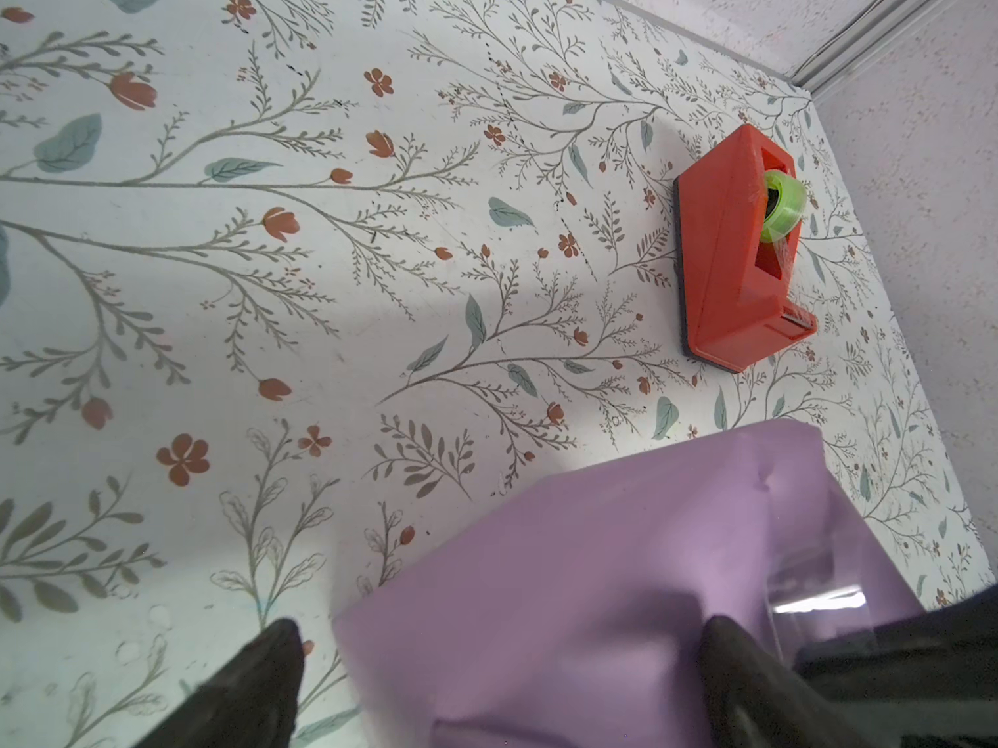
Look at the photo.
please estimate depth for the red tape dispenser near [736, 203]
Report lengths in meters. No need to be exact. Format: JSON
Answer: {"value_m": 0.31}
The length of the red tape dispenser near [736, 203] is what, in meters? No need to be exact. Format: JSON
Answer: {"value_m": 0.16}
